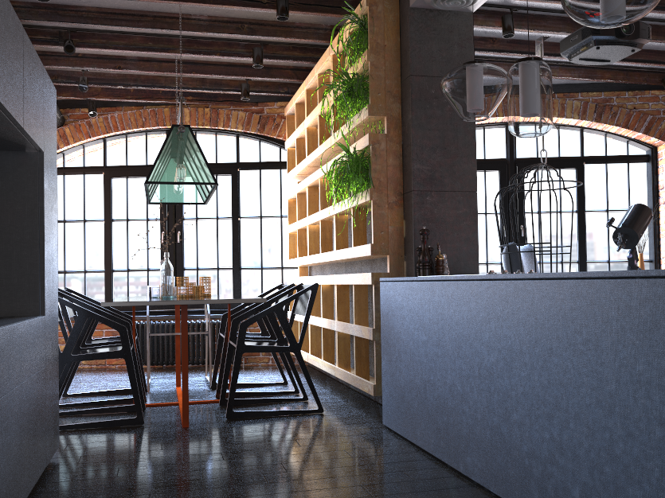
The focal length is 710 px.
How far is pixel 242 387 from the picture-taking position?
5.56 m

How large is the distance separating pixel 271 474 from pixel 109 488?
66 centimetres

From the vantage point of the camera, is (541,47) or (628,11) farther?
(541,47)

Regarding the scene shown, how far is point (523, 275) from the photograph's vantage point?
242 centimetres

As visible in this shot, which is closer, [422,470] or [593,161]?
[422,470]

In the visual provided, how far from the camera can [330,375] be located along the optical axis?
239 inches

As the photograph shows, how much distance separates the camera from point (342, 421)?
4147 mm

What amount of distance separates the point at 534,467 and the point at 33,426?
1896 millimetres

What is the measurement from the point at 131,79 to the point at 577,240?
4596mm

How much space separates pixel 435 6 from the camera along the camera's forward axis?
13.4 feet

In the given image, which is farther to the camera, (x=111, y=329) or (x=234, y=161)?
(x=234, y=161)

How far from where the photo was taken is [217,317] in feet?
22.9

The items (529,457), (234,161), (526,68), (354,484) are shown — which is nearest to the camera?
(529,457)

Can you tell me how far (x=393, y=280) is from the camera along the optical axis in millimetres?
3763

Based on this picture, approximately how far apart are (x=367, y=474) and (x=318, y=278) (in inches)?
105

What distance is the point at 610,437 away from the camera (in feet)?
6.39

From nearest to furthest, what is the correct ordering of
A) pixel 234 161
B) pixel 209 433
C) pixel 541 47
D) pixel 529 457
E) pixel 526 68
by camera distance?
pixel 529 457
pixel 526 68
pixel 209 433
pixel 541 47
pixel 234 161

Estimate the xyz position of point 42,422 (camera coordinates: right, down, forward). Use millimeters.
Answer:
(-1224, 732, 2989)

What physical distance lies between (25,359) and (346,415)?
7.11 feet

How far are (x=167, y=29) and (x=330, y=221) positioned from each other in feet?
5.98

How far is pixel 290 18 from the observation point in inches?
202

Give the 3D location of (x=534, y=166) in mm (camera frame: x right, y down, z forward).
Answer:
(1612, -656, 5616)

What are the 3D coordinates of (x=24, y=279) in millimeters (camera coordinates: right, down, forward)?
(-1339, 134, 3091)
